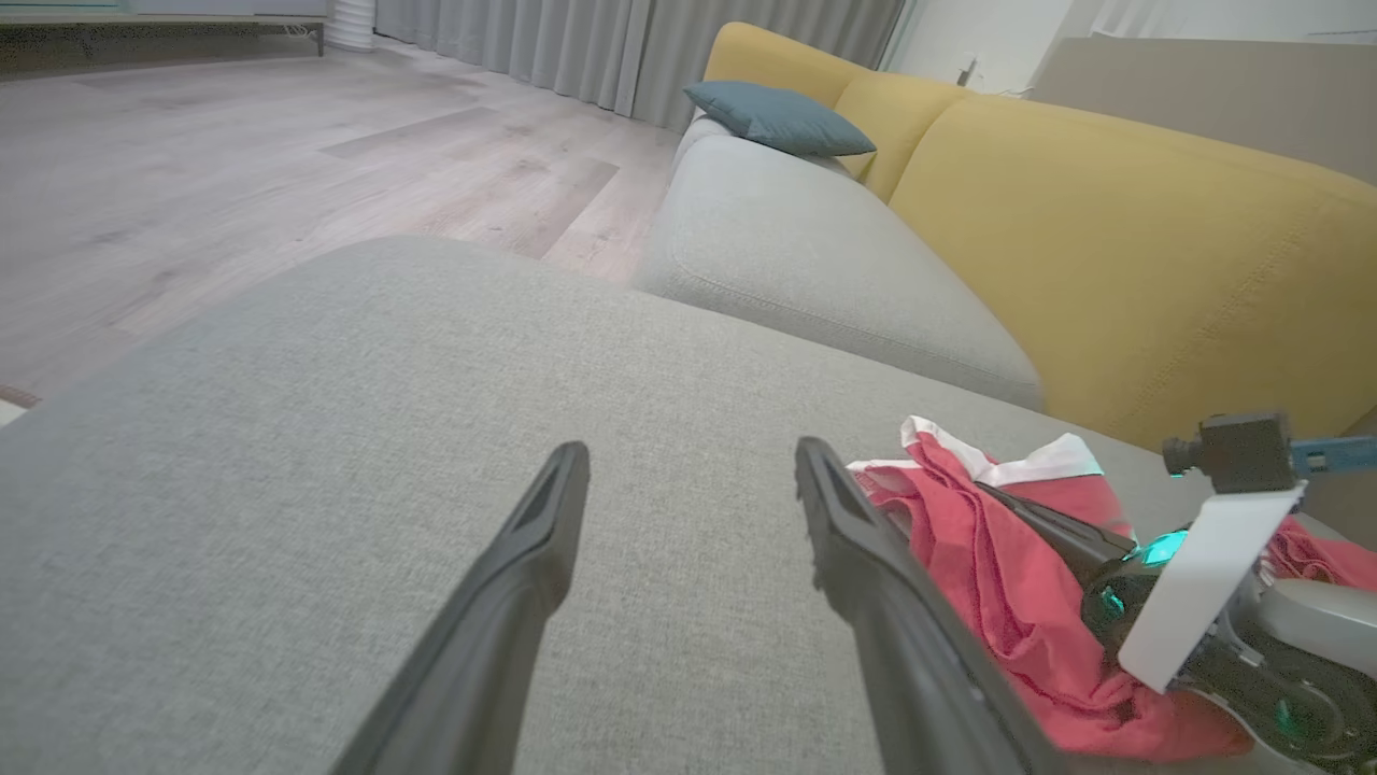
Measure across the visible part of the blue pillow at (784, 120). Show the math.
Real span: about 65.5 cm
Edges: (687, 86), (874, 152)
Apparent span = sqrt((874 - 687)^2 + (152 - 86)^2) = 198 px
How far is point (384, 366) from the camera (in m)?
0.274
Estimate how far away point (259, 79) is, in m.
1.819
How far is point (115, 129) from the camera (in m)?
1.193
